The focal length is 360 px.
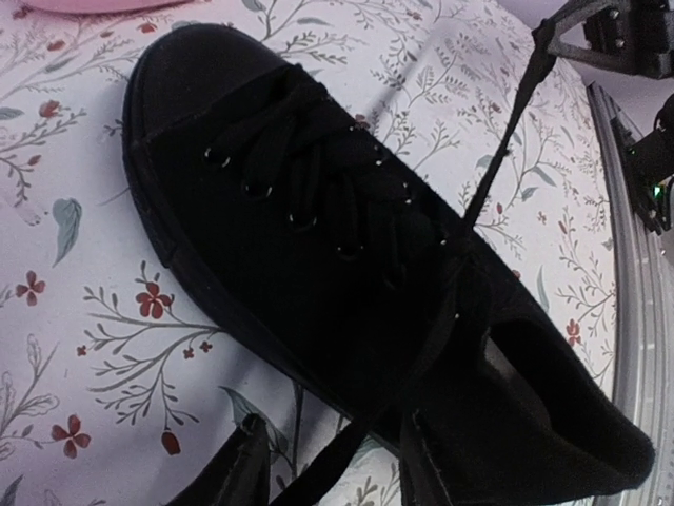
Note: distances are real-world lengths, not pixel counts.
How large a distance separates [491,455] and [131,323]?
126 millimetres

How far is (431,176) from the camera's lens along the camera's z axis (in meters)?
0.190

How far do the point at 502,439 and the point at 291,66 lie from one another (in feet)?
0.481

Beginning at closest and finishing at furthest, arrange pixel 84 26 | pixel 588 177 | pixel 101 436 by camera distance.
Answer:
pixel 101 436 → pixel 84 26 → pixel 588 177

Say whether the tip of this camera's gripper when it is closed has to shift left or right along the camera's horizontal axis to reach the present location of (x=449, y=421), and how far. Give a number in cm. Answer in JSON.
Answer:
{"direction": "right", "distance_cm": 3.3}

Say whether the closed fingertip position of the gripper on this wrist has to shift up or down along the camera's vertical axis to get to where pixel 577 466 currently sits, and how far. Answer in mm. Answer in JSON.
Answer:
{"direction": "down", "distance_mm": 17}

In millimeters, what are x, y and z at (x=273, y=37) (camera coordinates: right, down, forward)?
(-37, -129, 193)

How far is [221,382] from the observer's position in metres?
0.114

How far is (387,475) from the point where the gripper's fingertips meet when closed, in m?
0.049

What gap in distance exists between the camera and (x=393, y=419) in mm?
98

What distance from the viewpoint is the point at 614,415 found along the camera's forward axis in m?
0.086

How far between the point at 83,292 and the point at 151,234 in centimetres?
3.4

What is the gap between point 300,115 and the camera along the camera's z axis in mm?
109

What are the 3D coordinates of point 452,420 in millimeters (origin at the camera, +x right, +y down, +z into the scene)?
(34, 50, 92)

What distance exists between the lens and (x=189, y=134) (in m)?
0.103

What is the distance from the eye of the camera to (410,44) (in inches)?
9.66

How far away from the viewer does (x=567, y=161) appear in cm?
27.2

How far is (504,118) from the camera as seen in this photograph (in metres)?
0.254

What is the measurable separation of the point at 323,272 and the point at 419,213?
1.26 inches

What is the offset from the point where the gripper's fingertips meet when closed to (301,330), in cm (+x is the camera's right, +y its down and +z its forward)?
(-0.9, -2.9, 0.6)

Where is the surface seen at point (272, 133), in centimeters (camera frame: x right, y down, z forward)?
(-1.9, -3.5, 10.4)

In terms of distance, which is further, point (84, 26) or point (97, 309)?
point (84, 26)

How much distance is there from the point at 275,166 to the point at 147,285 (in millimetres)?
64

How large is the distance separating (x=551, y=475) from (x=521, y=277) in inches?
4.87

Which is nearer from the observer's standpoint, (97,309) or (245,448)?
(245,448)

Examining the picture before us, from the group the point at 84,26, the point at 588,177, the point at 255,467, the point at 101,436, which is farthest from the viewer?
the point at 588,177

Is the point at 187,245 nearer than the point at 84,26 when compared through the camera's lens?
Yes
